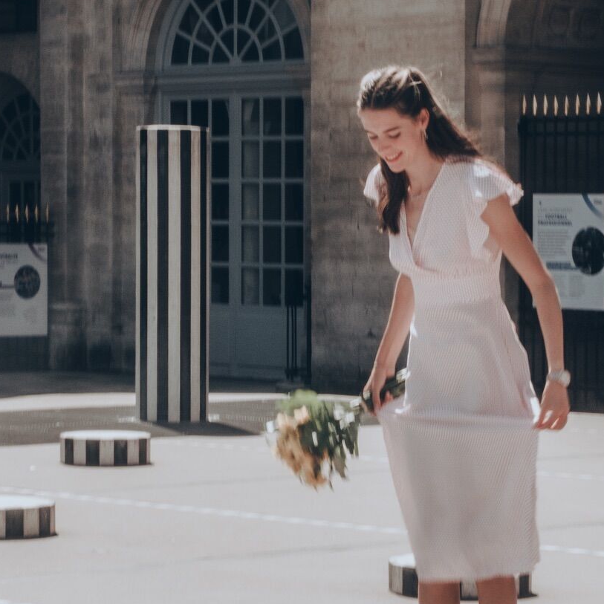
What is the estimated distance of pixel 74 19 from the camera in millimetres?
25069

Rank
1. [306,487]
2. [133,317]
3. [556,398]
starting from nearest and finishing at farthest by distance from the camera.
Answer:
1. [556,398]
2. [306,487]
3. [133,317]

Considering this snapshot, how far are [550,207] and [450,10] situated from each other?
2.00 m

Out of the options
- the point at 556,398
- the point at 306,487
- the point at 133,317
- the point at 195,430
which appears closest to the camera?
the point at 556,398

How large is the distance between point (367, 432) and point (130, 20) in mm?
8378

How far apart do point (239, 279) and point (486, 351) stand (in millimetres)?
18254

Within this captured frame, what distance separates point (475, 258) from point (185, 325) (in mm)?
12135

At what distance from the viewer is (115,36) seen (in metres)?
24.8

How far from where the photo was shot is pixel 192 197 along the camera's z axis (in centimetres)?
1789

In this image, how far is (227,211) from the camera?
2418 centimetres

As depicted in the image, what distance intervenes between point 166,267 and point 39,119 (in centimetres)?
963

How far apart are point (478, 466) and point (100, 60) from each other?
19552mm

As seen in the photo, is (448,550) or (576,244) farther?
(576,244)

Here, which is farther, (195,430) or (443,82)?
(443,82)

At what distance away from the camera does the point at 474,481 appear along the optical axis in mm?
5812

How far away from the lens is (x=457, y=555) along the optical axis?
5.75 m

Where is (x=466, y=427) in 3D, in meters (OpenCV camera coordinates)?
(0.41, 0.32, 5.81)

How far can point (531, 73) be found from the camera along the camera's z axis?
67.7 ft

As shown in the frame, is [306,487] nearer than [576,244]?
Yes

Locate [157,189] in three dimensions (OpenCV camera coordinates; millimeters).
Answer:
(-1108, -862, 17787)

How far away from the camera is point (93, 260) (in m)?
24.9

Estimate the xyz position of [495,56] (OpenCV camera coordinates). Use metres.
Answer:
(1.70, -2.16, 20.26)

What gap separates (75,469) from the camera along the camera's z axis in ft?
47.2
